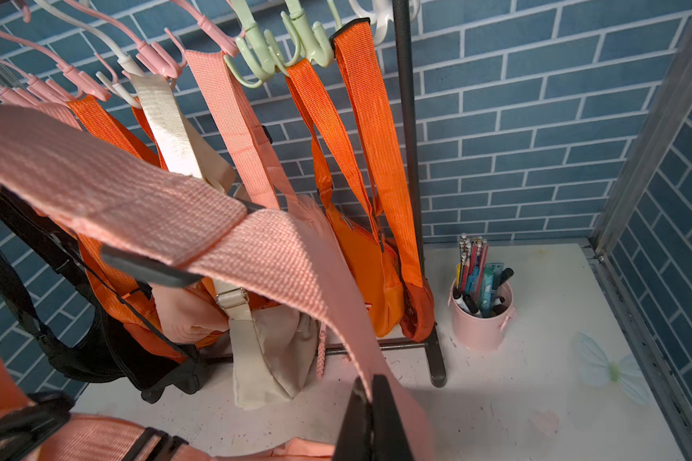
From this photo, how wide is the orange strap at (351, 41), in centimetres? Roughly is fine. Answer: 4 cm
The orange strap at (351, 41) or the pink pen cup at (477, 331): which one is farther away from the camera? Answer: the pink pen cup
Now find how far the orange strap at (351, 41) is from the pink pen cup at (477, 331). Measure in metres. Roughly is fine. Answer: 0.42 m
